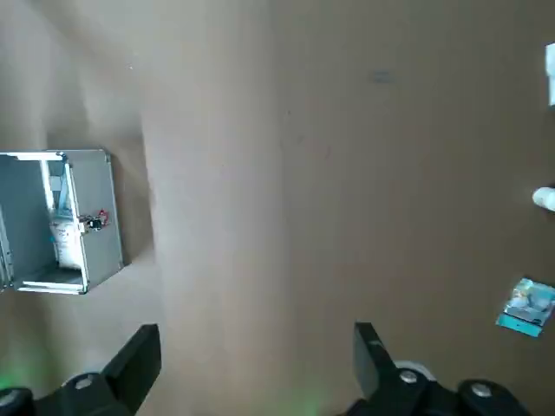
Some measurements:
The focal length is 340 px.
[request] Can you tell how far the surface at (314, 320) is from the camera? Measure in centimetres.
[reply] about 66.3 centimetres
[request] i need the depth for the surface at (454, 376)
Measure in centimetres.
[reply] about 64.3 centimetres
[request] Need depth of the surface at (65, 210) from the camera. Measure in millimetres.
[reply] about 688 millimetres
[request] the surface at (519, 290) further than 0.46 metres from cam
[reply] yes
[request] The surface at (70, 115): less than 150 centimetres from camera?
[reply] yes
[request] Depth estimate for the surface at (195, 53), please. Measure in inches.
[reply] about 23.0 inches
